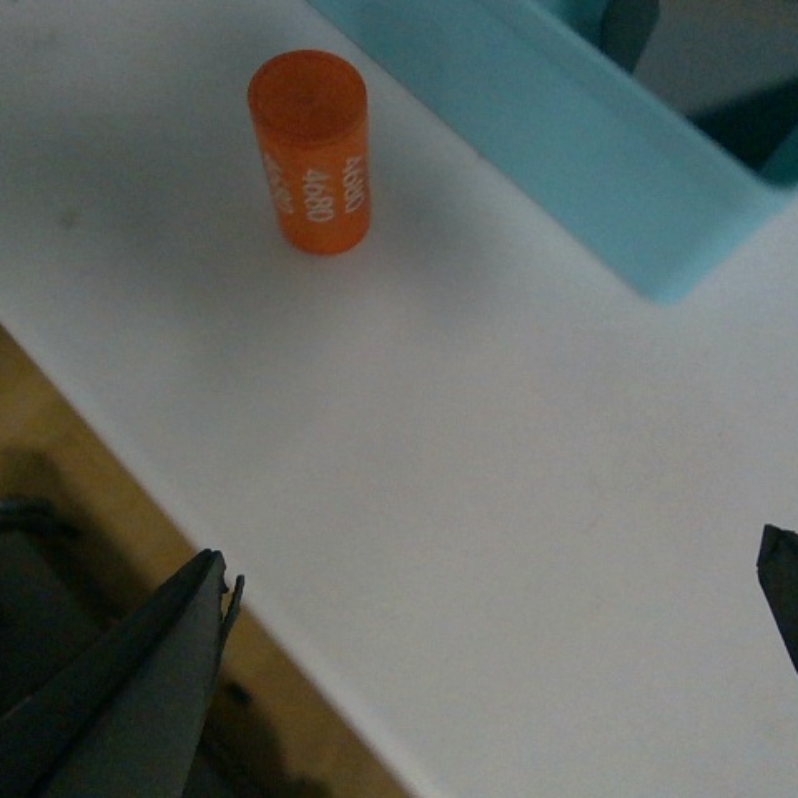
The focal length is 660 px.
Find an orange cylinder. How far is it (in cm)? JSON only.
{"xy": [306, 95], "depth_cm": 25.2}
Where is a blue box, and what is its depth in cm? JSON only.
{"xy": [514, 73], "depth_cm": 27.3}
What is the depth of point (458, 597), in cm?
28.3
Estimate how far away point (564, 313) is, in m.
0.327
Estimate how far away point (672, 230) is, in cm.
26.5
